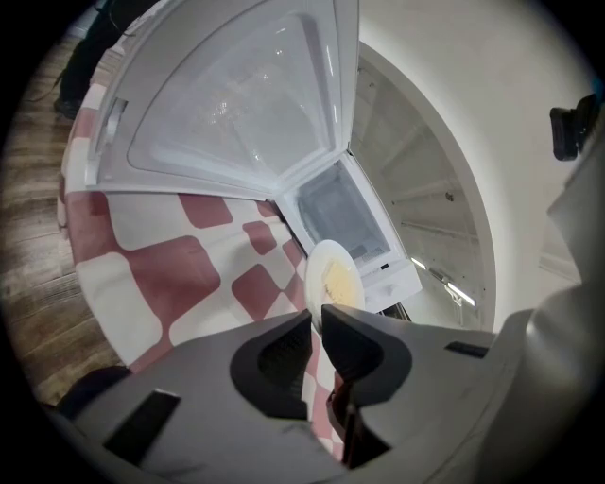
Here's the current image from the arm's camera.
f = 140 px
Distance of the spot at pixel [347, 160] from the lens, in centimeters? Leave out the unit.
32.7
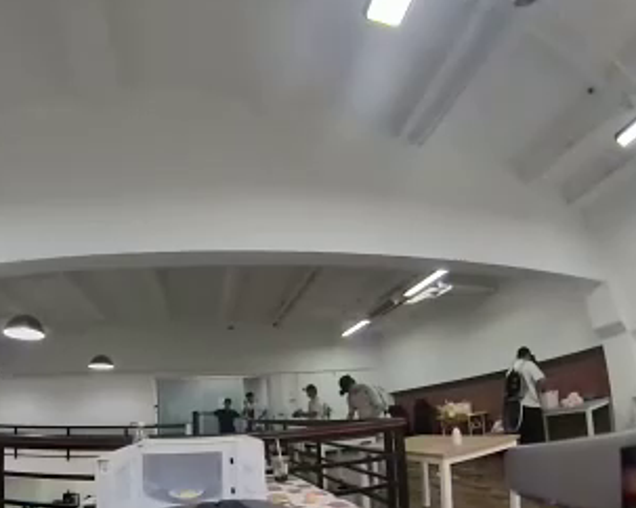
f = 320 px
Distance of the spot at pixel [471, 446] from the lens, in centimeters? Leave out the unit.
198.2
